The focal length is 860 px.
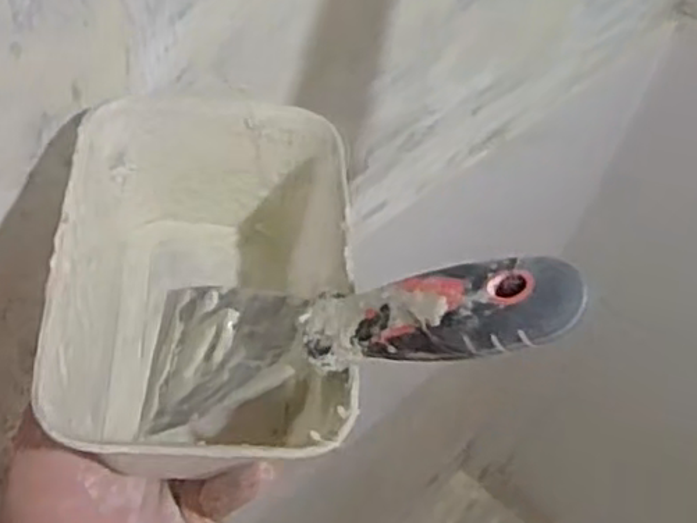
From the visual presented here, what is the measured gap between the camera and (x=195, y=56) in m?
0.445

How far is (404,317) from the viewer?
29.9 centimetres

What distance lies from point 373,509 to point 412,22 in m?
1.336

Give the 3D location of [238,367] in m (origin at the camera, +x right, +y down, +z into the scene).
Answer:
(-0.046, 0.044, 0.355)

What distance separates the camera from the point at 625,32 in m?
0.950

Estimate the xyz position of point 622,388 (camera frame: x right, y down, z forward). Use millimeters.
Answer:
(510, 237, 1627)

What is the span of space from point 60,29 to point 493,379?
1.509 metres

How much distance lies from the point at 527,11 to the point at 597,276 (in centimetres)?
99.9

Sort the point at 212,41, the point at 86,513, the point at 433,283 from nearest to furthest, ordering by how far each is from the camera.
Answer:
1. the point at 433,283
2. the point at 86,513
3. the point at 212,41

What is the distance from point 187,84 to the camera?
0.446 meters

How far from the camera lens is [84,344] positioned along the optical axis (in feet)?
1.161

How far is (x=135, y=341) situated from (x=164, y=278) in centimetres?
3.9

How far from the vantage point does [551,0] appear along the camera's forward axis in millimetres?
753

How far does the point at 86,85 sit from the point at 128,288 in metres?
0.100

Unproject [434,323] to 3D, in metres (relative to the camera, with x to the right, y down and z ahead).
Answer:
(0.029, 0.021, 0.292)

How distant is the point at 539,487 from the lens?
174.1cm

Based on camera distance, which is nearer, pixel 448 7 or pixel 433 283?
pixel 433 283

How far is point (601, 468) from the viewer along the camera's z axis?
65.60 inches

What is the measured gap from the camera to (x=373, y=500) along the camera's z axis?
1760 millimetres

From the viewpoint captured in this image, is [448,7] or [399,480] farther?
[399,480]

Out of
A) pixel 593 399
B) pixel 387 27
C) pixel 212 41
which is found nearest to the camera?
pixel 212 41

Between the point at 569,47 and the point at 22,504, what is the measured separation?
0.695 metres

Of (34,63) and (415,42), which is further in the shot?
(415,42)
